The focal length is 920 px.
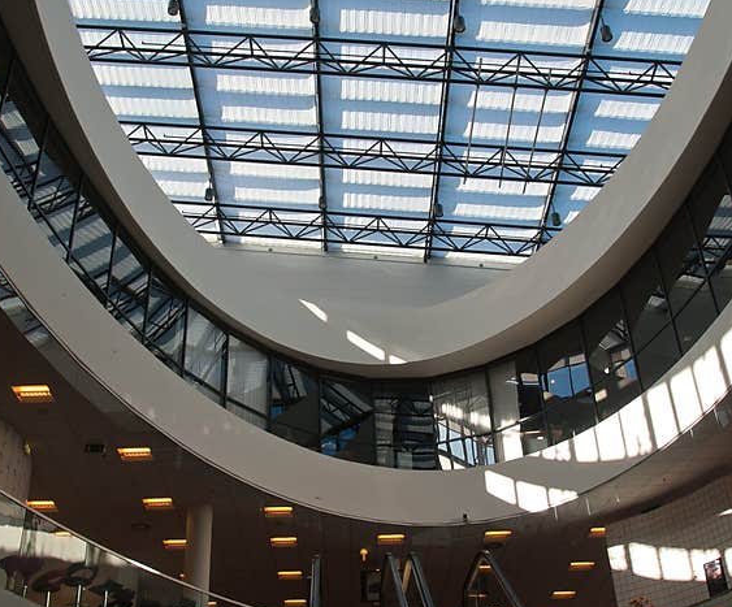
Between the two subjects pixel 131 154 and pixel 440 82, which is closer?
pixel 131 154

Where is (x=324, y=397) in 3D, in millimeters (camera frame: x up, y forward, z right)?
(-2169, 21094, -963)

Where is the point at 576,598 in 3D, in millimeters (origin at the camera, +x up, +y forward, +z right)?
(-6797, 20882, 4849)

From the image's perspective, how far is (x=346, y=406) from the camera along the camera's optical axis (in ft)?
69.5

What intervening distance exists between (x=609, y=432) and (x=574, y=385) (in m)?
2.64

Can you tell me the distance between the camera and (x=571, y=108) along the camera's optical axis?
2399 centimetres

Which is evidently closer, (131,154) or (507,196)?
(131,154)

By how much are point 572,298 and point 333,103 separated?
29.2ft

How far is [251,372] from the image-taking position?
1980cm

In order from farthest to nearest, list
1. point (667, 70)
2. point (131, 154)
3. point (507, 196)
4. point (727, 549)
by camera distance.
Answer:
1. point (507, 196)
2. point (667, 70)
3. point (131, 154)
4. point (727, 549)

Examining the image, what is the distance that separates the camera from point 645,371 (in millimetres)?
16694

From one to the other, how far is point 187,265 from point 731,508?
11.0m

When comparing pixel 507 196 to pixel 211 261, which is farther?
pixel 507 196

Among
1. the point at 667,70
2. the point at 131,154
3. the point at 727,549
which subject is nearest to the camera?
the point at 727,549

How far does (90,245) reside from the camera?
15.1 m

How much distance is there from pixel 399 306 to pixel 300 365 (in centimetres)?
686

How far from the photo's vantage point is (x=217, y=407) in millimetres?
16477

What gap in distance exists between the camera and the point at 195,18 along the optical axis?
2192 cm

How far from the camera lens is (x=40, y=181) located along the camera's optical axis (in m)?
13.5

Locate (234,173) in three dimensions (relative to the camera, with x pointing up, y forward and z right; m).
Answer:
(3.75, 26.63, -3.80)

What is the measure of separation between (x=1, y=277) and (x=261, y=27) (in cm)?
1289

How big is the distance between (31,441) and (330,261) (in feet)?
50.4

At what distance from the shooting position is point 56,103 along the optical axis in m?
13.9
